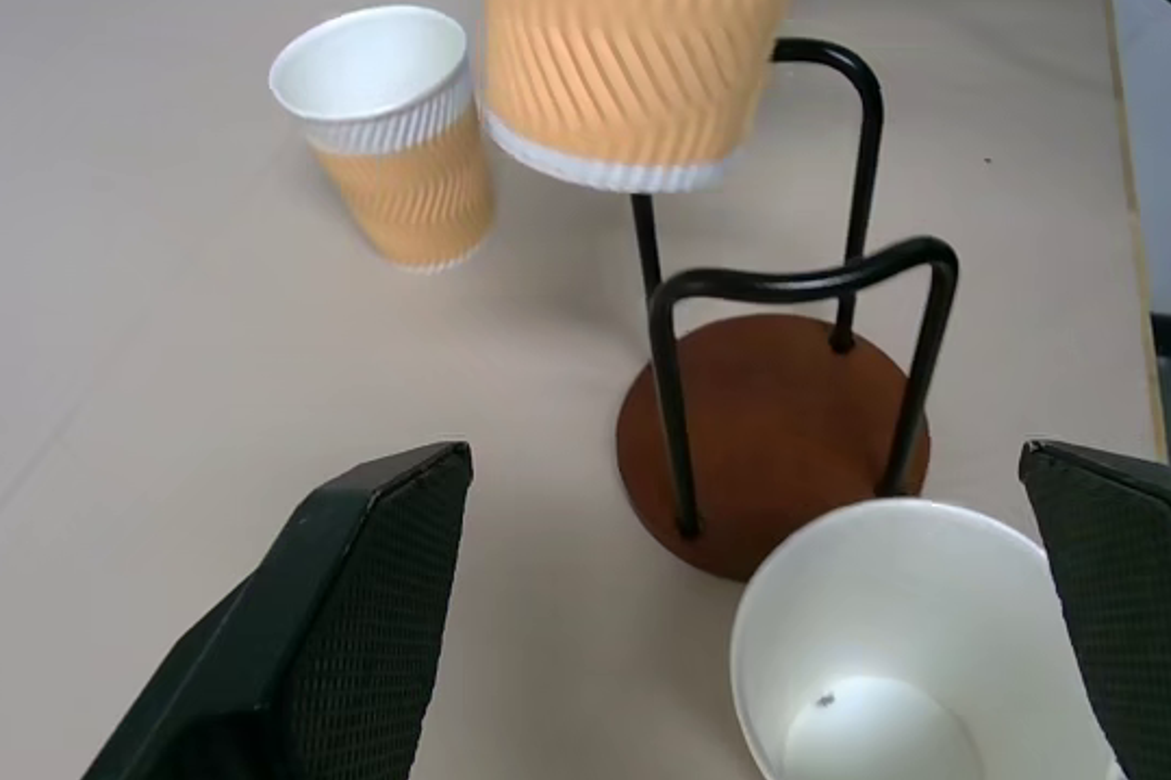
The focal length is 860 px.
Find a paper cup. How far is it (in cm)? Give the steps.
Position in the image: (376, 85)
Edge pixels: (340, 18), (483, 238)
Apparent size = √((483 − 340)² + (238 − 18)²) = 262 px
Real size ≈ 9.8 cm
Distance from the camera = focal length × real size / apparent size = 860 × 9.8 / 262 = 32.2 cm
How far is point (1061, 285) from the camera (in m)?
0.322
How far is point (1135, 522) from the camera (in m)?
0.079
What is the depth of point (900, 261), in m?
0.176
